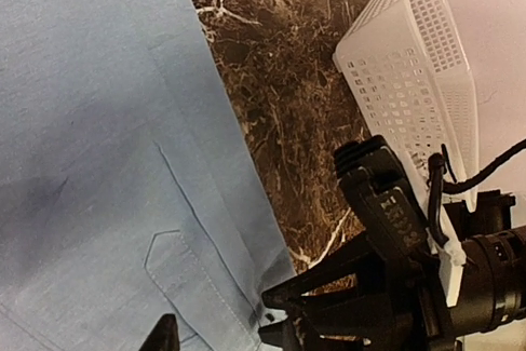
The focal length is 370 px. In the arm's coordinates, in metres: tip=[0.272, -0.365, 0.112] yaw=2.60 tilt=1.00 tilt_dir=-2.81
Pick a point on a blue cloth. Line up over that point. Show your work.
Blue cloth: pixel (78, 199)
Going straight down, the gripper lands at: (90, 287)
Gap right in the picture ≈ -0.008 m
Gap up in the picture ≈ 0.042 m
Picture right, in the arm's axes = (cos(yaw), sin(yaw)) = (cos(2.60), sin(2.60)) = (-0.857, 0.516)
Picture up, in the arm's axes = (-sin(yaw), cos(yaw)) = (-0.516, -0.857)
Move = gap right × picture right + gap up × picture up = -0.008 × (-0.857, 0.516) + 0.042 × (-0.516, -0.857) = (-0.015, -0.040) m
Goal = tip + move = (0.272, -0.365) + (-0.015, -0.040) = (0.257, -0.405) m
Distance to move = √((-0.015)² + (-0.040)²) = 0.043 m
Lined up already (within 0.02 m)? 0.043 ≥ 0.02, so no
